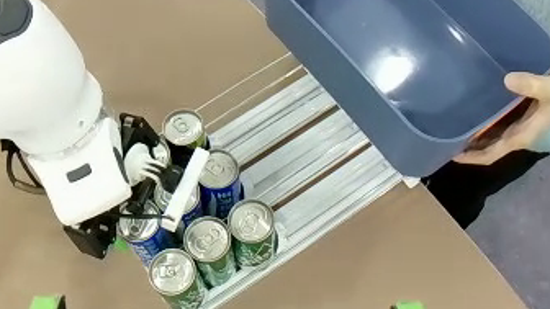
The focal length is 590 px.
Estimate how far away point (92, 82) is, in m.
0.478
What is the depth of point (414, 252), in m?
0.749
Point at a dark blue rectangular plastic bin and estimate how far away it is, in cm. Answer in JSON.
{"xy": [411, 38], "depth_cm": 62.5}
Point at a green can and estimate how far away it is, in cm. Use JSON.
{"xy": [208, 241], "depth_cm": 63.9}
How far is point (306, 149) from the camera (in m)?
0.825
